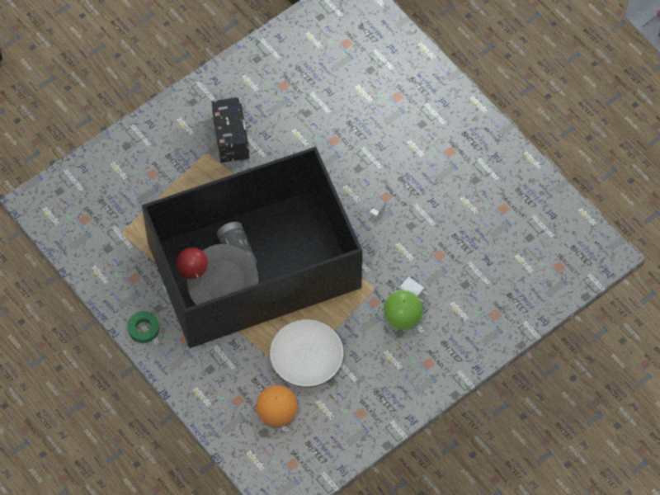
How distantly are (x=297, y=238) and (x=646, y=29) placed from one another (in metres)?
1.716

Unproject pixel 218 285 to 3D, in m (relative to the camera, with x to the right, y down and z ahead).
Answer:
(-0.230, 0.079, 4.416)

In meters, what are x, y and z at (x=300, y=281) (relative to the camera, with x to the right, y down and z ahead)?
(-0.059, 0.069, 4.316)

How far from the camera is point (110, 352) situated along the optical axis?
5393 millimetres

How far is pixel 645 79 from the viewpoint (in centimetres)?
576.4

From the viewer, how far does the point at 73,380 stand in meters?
5.357

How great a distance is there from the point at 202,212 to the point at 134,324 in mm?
276

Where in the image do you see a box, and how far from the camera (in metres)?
[230,129], 4.549 metres

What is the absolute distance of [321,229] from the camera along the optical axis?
451.2 centimetres

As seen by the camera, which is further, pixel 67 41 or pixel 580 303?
pixel 67 41

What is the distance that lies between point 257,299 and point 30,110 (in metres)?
1.626

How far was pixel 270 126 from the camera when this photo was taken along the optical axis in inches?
182.42

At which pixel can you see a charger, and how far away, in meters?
(412, 287), 4.434 meters

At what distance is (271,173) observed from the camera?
4.427 meters

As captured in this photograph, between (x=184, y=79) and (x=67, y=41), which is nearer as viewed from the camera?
(x=184, y=79)

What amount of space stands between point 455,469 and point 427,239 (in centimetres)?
93.4

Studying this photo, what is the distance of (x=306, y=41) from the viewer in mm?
4734

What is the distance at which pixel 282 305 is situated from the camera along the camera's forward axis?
4.380 meters
